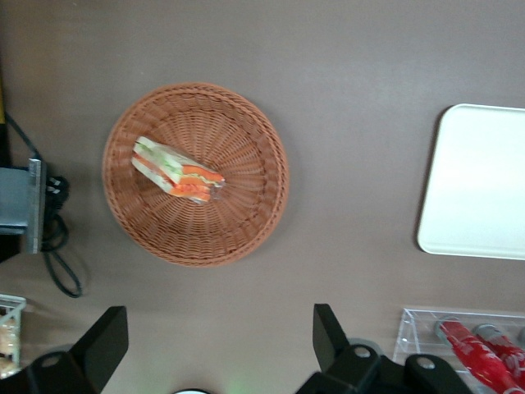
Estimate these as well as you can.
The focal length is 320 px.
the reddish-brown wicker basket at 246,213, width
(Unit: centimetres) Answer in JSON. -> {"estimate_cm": 29.1}
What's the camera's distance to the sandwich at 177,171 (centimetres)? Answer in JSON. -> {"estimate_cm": 43.5}
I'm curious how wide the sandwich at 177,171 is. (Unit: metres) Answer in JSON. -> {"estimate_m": 0.059}
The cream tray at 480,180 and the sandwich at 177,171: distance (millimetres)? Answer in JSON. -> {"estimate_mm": 515}
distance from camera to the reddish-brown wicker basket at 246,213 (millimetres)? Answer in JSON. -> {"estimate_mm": 555}
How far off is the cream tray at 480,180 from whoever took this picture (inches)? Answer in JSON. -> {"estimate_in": 22.0}
